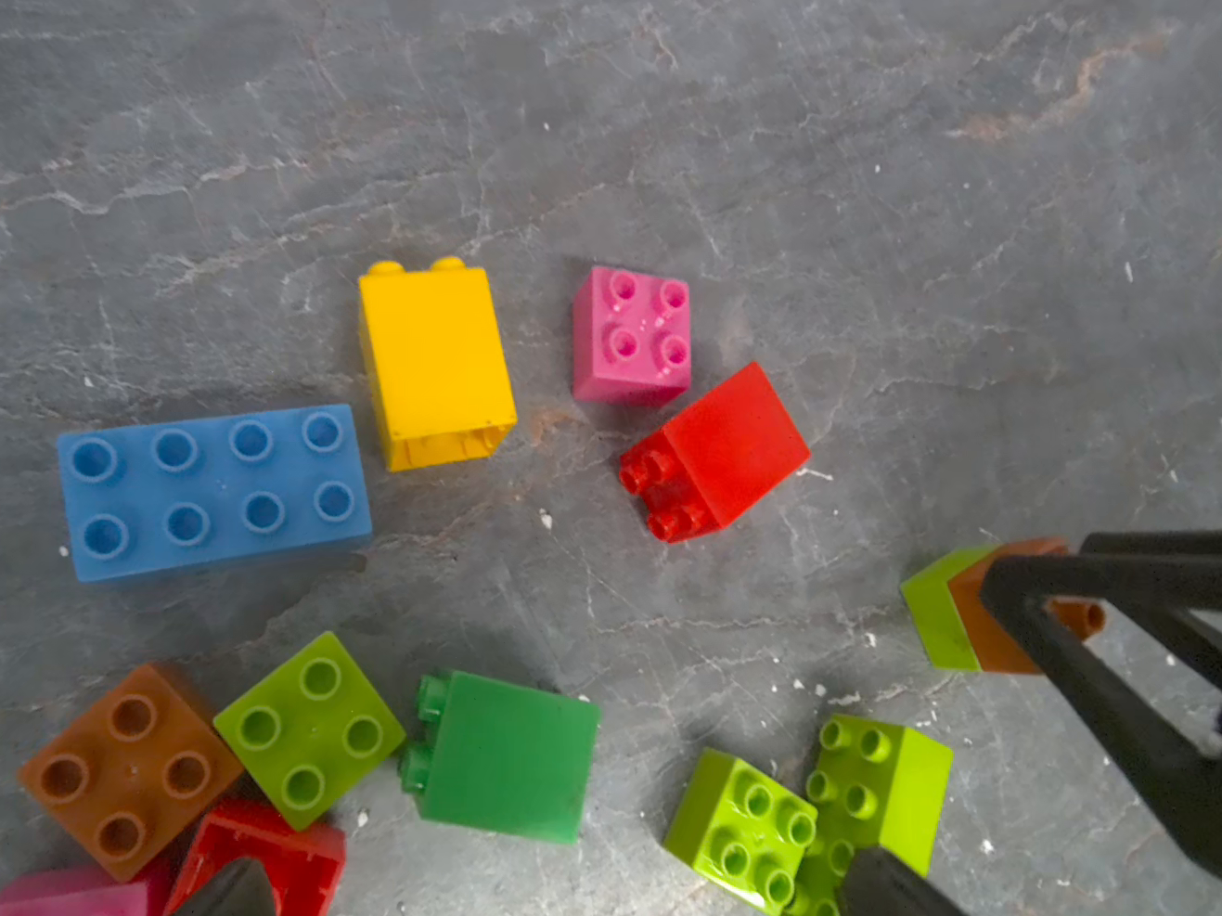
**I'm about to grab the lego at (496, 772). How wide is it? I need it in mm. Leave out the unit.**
41

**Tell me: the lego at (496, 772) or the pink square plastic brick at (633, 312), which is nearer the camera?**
lego

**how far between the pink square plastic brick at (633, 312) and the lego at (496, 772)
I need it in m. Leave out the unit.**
0.127

